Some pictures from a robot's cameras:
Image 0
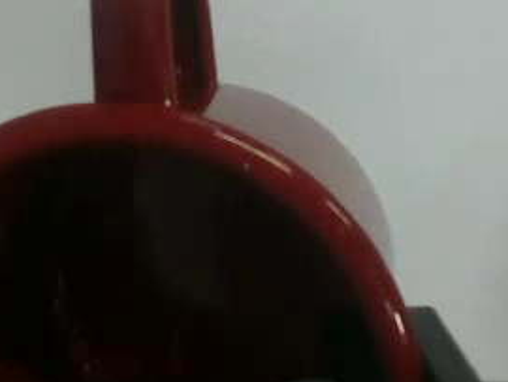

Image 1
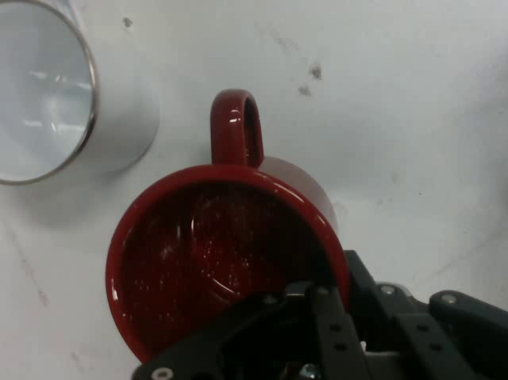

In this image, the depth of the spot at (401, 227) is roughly 26.0 cm.
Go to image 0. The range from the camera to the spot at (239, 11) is 42.5 cm.
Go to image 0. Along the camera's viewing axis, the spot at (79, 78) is 42.9 cm out.
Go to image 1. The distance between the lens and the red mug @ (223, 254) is 22.7 cm.
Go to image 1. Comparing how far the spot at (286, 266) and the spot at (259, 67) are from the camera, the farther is the spot at (259, 67).
